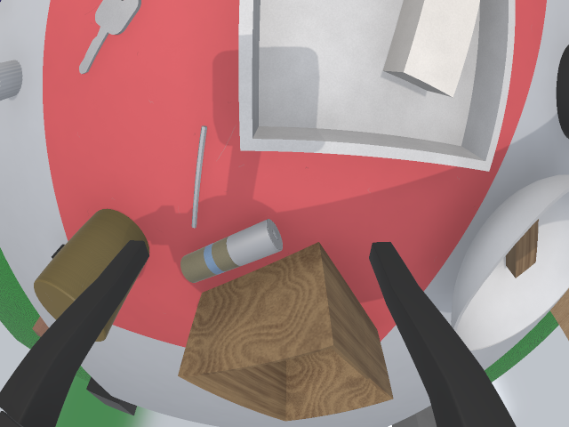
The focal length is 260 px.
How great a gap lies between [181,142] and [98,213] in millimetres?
89

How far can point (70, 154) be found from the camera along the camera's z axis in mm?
135

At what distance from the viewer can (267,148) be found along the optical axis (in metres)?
0.11

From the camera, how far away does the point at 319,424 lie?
0.50 meters

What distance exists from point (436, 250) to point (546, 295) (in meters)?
0.16

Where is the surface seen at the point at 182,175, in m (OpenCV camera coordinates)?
(-0.062, -0.023, 0.146)

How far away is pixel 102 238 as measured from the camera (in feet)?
0.44

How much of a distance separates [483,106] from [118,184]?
231 millimetres

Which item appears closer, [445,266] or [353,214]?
[353,214]

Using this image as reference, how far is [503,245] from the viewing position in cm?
10.4

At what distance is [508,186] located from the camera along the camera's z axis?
14.4 centimetres

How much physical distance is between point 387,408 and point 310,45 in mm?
667

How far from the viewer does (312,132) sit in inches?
4.71

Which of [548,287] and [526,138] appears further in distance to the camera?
[548,287]

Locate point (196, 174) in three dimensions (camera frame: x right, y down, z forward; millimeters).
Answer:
(-51, -23, 142)

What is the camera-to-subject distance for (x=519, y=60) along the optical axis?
9.4cm

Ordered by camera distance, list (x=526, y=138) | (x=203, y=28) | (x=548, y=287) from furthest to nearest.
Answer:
(x=548, y=287) > (x=526, y=138) > (x=203, y=28)
